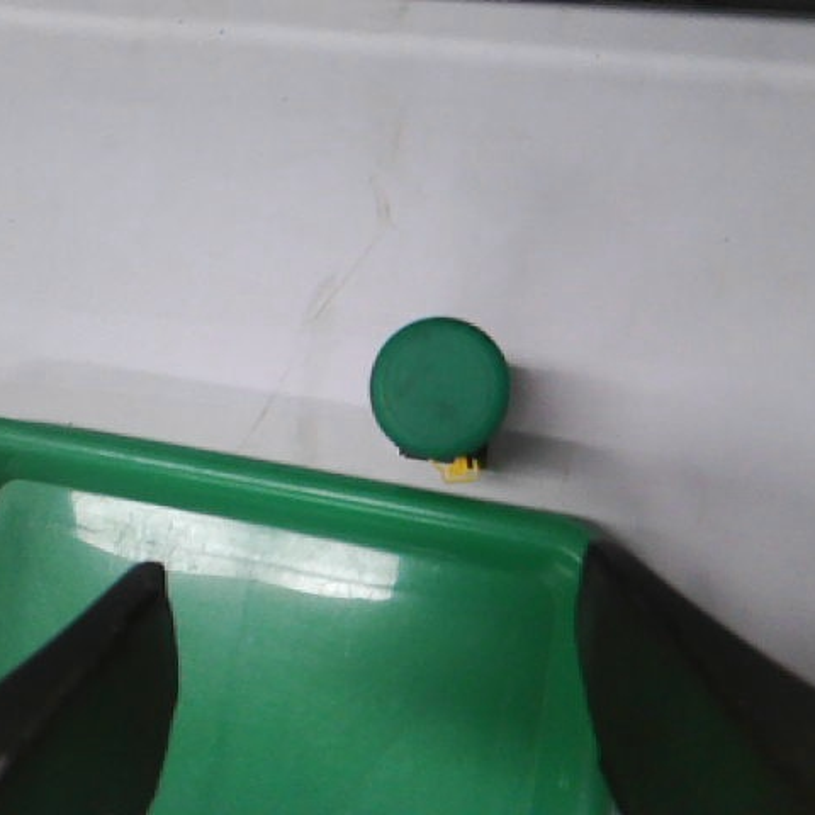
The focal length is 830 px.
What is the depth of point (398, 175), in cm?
31.5
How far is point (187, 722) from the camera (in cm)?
29.5
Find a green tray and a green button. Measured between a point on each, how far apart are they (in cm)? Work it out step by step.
Green tray: at (377, 635), depth ≈ 29.1 cm
Green button: at (442, 381), depth ≈ 22.4 cm
Gap across the image ≈ 8.9 cm
Depth gap = 29.1 - 22.4 = 6.7 cm
Total distance = √(gap across the image² + depth gap²) = √(8.9² + 6.7²) = 11.1 cm
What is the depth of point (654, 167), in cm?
30.2
